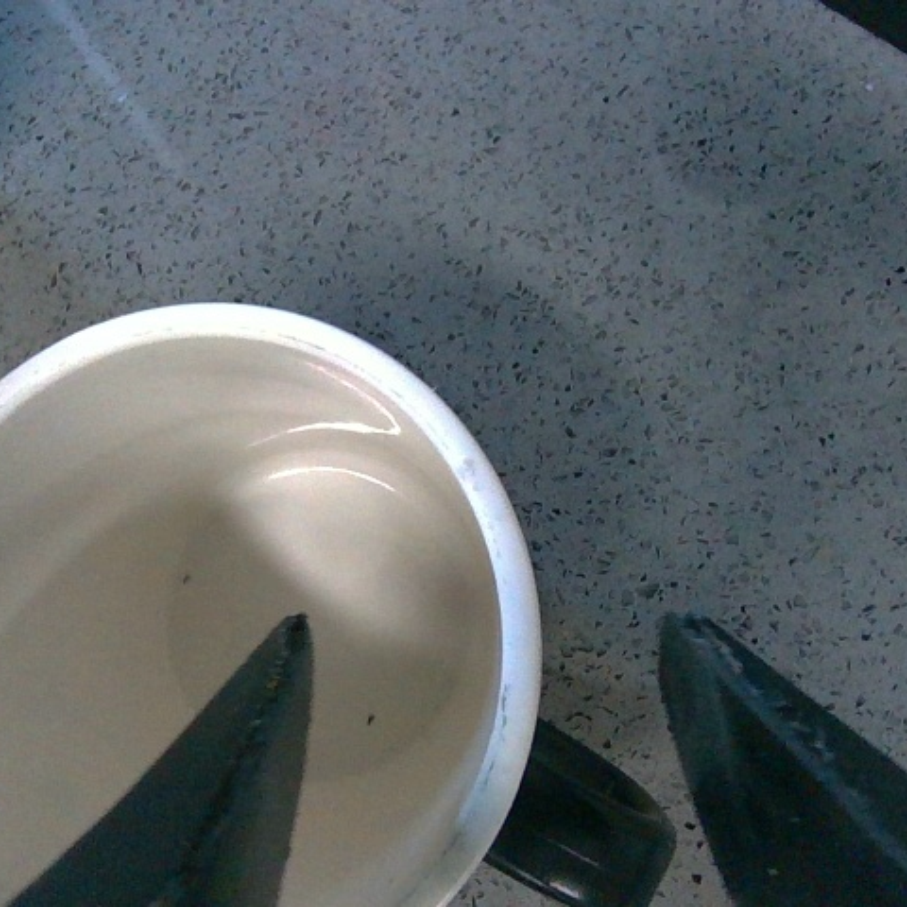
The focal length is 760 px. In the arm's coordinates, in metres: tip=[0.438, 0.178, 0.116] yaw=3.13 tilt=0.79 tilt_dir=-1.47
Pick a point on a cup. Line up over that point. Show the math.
Cup: at (48, 562)
Going straight down, the gripper lands at: (465, 646)
Offset right in the image ≈ -0.074 m
Offset up in the image ≈ 0.011 m
Image right, in the arm's axes = (cos(yaw), sin(yaw)) = (cos(3.13), sin(3.13)) = (-1.000, 0.012)
Image up, in the arm's axes = (-sin(yaw), cos(yaw)) = (-0.012, -1.000)
Move = offset right · image right + offset up · image up = -0.074 · (-1.000, 0.012) + 0.011 · (-0.012, -1.000) = (0.074, -0.012) m
Goal = tip + move = (0.438, 0.178) + (0.074, -0.012) = (0.512, 0.166) m
Distance to move = √(0.074² + (-0.012)²) = 0.075 m
Lined up to begin with (within 0.02 m)? 0.075 ≥ 0.02, so no
